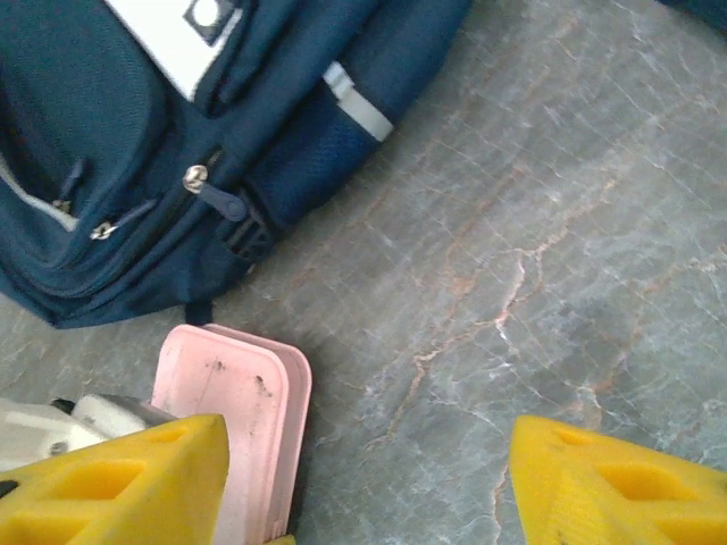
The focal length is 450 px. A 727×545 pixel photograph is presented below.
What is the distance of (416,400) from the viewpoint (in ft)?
0.782

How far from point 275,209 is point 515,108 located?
5.49 inches

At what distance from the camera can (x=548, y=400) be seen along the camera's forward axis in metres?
0.211

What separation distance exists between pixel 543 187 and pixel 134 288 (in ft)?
0.806

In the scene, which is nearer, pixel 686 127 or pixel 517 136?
pixel 686 127

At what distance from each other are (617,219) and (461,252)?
75mm

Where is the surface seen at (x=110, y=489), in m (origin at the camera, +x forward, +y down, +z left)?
(0.073, 0.037, 0.042)

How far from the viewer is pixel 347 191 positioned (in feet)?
0.895

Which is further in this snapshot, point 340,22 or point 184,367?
point 184,367

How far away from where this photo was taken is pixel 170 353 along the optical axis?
252 mm

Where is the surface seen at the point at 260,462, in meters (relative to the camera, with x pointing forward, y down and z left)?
(0.219, 0.096, 0.053)

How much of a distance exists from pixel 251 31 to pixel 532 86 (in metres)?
0.147

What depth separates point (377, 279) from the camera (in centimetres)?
25.7

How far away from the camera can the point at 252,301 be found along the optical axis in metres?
0.295

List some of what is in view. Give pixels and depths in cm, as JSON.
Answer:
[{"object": "bare grey table", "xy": [511, 227], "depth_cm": 22.8}]

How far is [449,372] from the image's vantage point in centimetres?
23.3

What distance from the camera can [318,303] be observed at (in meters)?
0.272
